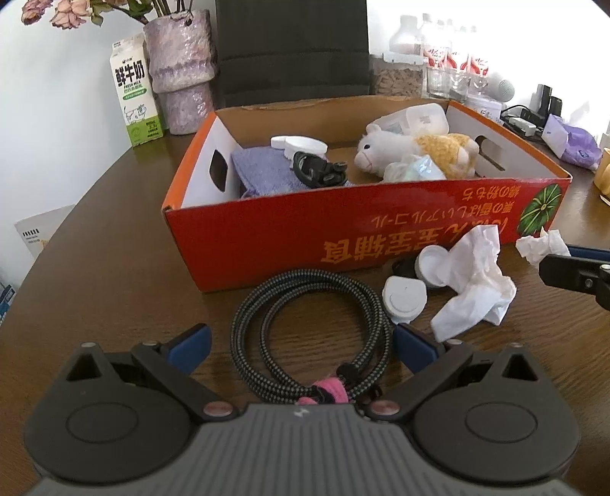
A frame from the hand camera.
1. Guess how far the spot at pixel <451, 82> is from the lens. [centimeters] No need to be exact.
44 centimeters.
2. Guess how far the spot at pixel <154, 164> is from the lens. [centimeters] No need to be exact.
39 centimeters.
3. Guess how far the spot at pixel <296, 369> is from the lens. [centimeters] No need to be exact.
15 centimeters.
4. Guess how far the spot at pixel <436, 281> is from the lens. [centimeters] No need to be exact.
17 centimeters.
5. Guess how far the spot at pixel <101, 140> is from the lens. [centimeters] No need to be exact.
55 centimeters.
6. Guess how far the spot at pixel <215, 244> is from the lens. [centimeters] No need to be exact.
16 centimeters.
